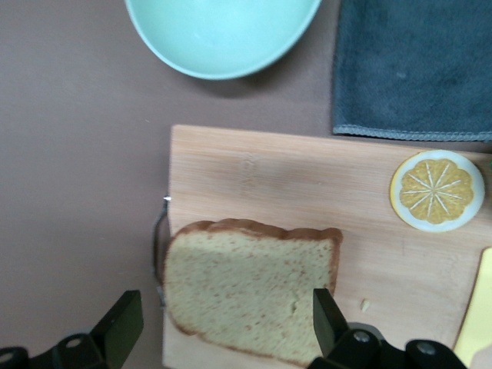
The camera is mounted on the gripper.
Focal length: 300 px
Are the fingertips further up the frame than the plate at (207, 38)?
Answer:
no
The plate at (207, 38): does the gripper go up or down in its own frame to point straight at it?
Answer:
up
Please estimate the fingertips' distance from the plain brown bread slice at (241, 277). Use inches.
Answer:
about 3.1 in
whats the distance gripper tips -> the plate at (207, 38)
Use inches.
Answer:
about 7.3 in
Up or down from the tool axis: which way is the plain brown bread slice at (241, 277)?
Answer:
down
